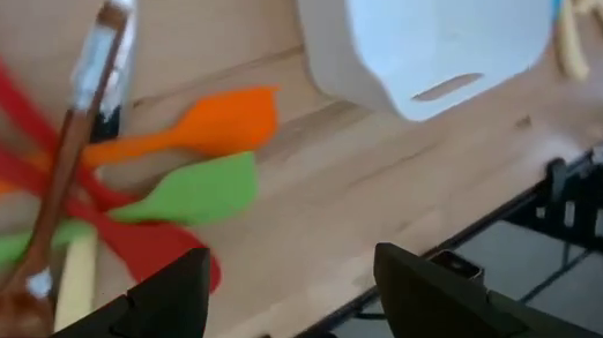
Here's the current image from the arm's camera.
Distance from the claw tips to the brown spoon @ [56, 200] is estimated at 14 centimetres.
